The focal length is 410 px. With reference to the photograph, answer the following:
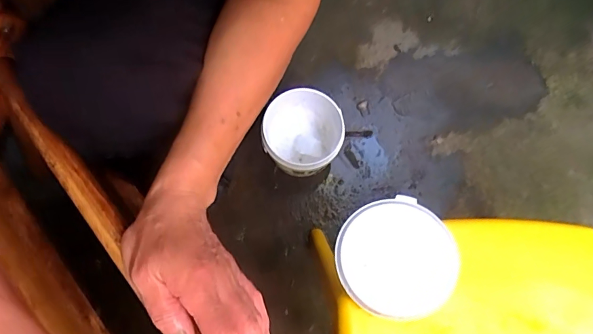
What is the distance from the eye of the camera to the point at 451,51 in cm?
77.4

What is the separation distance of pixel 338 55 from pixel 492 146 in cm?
32.8

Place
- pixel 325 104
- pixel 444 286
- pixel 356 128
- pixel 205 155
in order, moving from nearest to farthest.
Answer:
pixel 205 155
pixel 444 286
pixel 325 104
pixel 356 128

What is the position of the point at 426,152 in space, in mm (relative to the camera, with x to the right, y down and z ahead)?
(234, -26, 745)

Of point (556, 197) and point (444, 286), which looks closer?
point (444, 286)

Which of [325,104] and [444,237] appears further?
[325,104]

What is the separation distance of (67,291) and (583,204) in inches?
30.60

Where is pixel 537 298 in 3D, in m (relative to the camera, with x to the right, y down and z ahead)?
(0.255, 0.139, 0.438)

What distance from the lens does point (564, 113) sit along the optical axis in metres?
0.76

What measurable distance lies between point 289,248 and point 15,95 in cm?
46.9

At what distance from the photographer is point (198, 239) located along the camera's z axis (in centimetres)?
31.4

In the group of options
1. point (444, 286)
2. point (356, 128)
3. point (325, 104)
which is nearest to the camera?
point (444, 286)

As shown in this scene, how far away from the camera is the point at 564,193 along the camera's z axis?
0.72 metres

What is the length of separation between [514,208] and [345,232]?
0.43 m

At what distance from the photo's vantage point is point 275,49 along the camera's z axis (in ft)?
1.19

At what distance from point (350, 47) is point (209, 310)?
0.63m

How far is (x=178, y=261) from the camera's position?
288 mm

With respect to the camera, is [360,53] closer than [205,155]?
No

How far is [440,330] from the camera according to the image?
44.2 centimetres

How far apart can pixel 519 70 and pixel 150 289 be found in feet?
2.53

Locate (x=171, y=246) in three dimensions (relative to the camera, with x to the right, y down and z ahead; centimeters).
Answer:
(-8.9, 5.6, 29.4)

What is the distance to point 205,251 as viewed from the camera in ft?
1.01

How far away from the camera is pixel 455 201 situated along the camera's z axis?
0.73m
